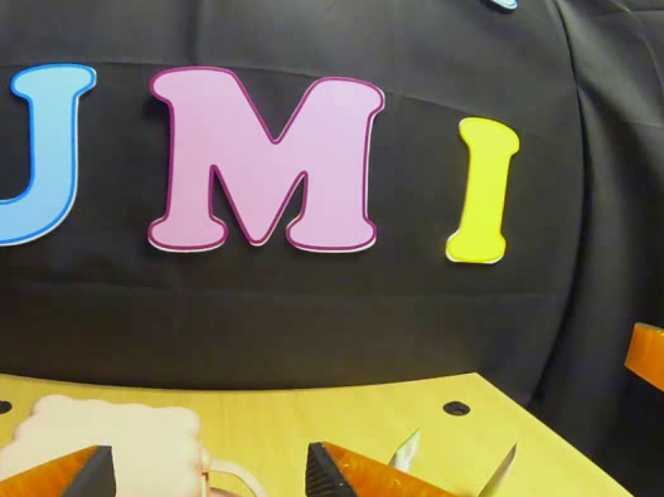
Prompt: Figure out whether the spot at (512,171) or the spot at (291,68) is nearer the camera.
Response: the spot at (291,68)

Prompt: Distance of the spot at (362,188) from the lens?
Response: 63.4 cm

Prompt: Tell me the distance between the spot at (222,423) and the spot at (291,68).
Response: 64.7 cm

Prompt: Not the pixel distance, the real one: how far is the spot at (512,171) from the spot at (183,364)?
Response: 73.9 cm

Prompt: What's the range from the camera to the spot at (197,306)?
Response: 61.2 cm

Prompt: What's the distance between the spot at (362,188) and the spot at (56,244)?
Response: 49.1 cm

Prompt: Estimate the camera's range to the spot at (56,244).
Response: 50.5 cm

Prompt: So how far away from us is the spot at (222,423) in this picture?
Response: 57.9 cm

